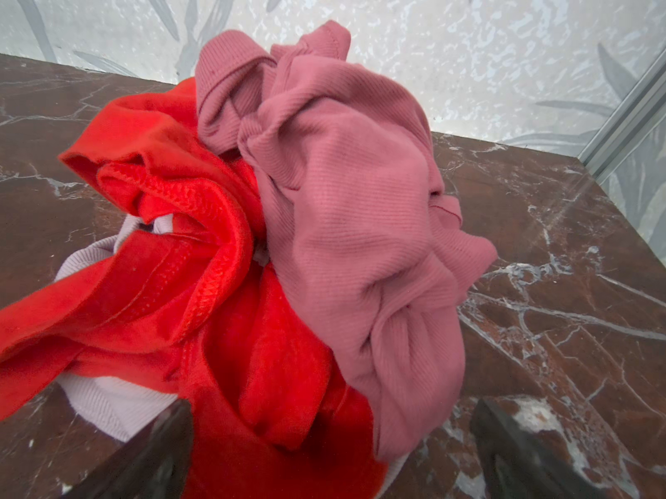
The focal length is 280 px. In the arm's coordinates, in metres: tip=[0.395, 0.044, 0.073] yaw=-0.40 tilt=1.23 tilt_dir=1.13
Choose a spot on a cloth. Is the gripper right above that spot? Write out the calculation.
Cloth: at (113, 408)
Spot straight below the gripper: (321, 424)
Gap right in the image: about -0.096 m
Gap up in the image: about 0.013 m
Image right, in the arm's axes = (cos(yaw), sin(yaw)) = (cos(-0.40), sin(-0.40)) = (0.921, -0.389)
Image up, in the arm's axes = (-sin(yaw), cos(yaw)) = (0.389, 0.921)
Move = gap right * image right + gap up * image up = -0.096 * (0.921, -0.389) + 0.013 * (0.389, 0.921) = (-0.083, 0.049) m
Goal = tip + move = (0.395, 0.044) + (-0.083, 0.049) = (0.312, 0.093) m
Length of the move = sqrt((-0.083)^2 + 0.049^2) = 0.096 m
Lined up (within 0.02 m)? 0.096 >= 0.02, so no
